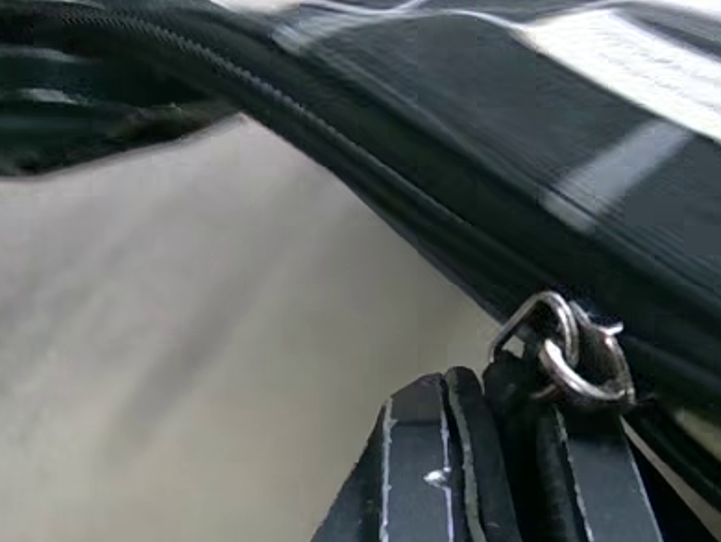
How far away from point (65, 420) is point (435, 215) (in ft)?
0.432

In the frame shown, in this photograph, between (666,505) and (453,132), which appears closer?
(666,505)

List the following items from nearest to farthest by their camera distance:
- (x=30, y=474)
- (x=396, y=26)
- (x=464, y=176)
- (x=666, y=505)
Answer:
1. (x=666, y=505)
2. (x=464, y=176)
3. (x=396, y=26)
4. (x=30, y=474)

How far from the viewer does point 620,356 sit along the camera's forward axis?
7.5 centimetres

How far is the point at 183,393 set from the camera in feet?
0.573

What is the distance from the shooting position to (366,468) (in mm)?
69

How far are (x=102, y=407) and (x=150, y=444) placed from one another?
0.77 inches

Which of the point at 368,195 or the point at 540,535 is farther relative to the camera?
the point at 368,195

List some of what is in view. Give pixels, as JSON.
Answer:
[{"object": "small shiny metal ring", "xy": [570, 354]}]

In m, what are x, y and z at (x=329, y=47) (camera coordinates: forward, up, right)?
(0.104, 0.031, -0.004)

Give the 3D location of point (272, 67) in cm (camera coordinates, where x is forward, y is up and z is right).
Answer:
(10.1, 2.7, -1.2)

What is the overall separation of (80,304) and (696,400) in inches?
6.72

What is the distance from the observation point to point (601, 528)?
0.199ft

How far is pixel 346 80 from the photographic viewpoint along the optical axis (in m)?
0.099

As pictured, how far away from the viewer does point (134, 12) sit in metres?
0.105

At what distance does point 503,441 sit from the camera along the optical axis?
78 millimetres

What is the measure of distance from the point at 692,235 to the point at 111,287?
0.529 ft

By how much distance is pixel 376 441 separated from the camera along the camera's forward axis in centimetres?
7.2
